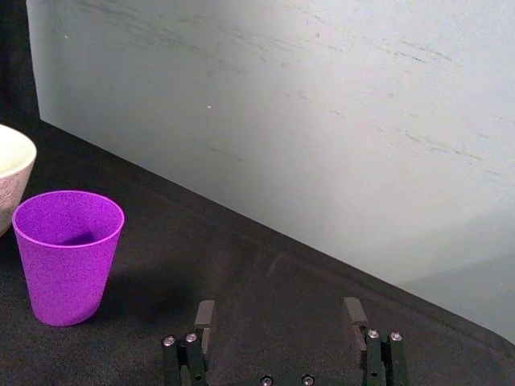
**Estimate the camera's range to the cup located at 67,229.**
23.6cm

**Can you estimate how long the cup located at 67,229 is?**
9.6cm

